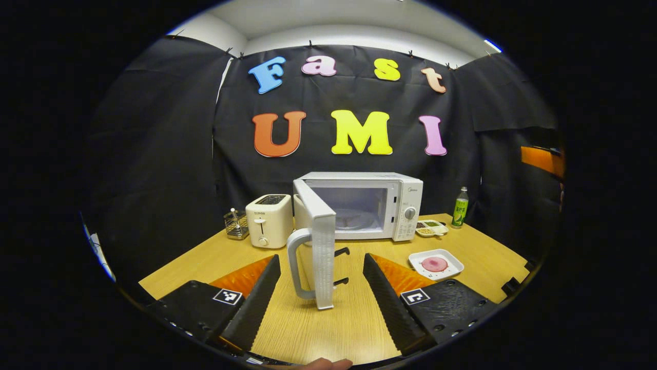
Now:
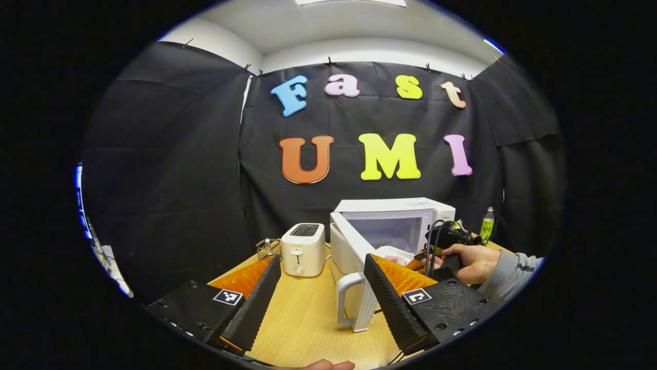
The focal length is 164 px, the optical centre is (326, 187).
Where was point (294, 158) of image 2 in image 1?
[266, 132]
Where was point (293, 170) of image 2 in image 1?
[265, 144]
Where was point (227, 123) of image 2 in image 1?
[204, 101]
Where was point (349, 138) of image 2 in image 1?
[322, 114]
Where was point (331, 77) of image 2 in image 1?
[309, 58]
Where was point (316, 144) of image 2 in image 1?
[288, 119]
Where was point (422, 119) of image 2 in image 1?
[398, 100]
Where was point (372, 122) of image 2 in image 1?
[347, 99]
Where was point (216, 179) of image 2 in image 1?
[191, 156]
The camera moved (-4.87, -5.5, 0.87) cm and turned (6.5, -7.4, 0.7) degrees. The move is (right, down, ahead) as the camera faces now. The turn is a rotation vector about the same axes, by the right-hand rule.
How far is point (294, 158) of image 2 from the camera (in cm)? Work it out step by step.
Same point in image 1: (266, 132)
Lens distortion: too large to triangulate
Depth: about 89.9 cm
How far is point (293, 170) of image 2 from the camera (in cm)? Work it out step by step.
Same point in image 1: (265, 144)
Lens distortion: too large to triangulate
Depth: about 89.9 cm
